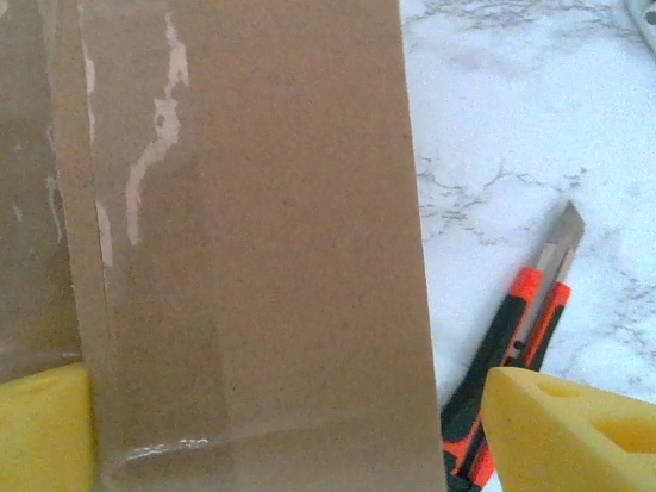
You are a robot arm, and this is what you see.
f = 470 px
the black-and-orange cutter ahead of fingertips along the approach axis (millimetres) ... 146
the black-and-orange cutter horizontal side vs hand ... right
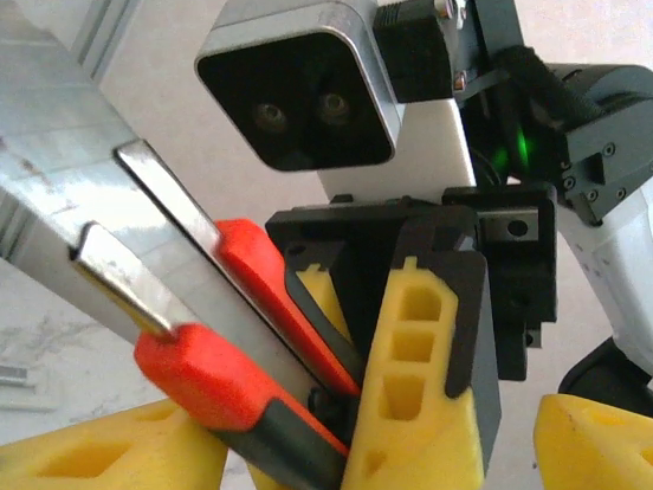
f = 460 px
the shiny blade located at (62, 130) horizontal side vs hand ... left
